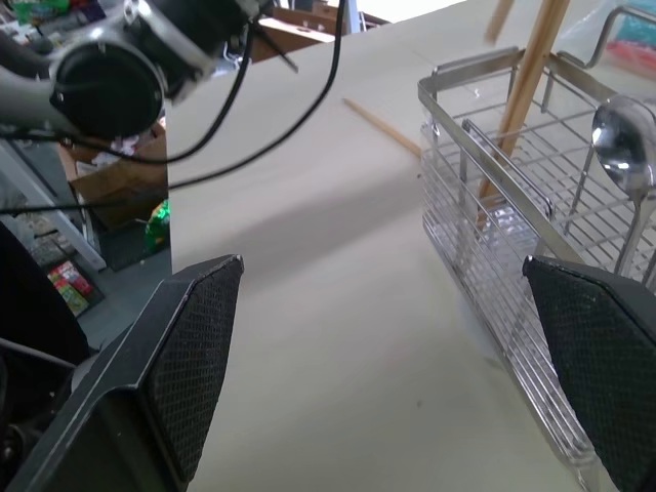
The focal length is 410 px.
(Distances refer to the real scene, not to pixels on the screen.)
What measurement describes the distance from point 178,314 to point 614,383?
0.076m

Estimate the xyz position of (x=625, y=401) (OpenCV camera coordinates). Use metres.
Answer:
(0.051, 0.026, 0.067)

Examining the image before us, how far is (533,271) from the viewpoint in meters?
0.097

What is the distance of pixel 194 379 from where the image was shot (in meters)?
0.070

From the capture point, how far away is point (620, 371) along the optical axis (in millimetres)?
67

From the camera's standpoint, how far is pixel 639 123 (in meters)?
0.169

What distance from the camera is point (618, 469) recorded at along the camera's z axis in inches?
2.68

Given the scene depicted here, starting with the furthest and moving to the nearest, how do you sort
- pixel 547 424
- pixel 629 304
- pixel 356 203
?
1. pixel 356 203
2. pixel 547 424
3. pixel 629 304

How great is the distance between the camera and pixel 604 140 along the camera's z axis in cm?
18.1

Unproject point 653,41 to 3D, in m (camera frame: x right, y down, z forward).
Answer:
(0.370, -0.229, 0.445)

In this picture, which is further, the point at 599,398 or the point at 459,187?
the point at 459,187

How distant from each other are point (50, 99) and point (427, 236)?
0.966 ft

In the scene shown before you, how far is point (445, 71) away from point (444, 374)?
19.2 centimetres

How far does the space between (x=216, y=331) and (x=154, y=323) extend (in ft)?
0.062

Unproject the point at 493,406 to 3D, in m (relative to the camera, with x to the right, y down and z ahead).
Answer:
(0.104, 0.097, 0.243)

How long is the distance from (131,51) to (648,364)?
28.7 centimetres

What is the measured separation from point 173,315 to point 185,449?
2.2cm

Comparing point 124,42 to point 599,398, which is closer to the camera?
point 599,398

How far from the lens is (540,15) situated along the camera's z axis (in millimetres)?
247

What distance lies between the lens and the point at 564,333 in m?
0.085

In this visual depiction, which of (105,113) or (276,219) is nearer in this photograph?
(105,113)

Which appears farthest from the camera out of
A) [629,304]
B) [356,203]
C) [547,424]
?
[356,203]

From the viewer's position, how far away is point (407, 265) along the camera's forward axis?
0.329 m
